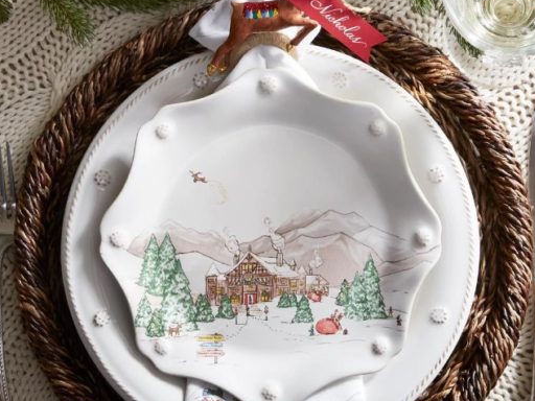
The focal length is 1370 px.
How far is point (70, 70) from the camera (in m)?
0.968
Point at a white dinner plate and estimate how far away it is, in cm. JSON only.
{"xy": [423, 166], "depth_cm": 92.8}
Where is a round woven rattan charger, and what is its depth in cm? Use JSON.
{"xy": [484, 313], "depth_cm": 94.0}
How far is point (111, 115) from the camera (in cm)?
94.4
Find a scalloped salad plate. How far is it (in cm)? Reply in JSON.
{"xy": [270, 237], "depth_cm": 93.3}
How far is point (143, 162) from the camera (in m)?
0.918
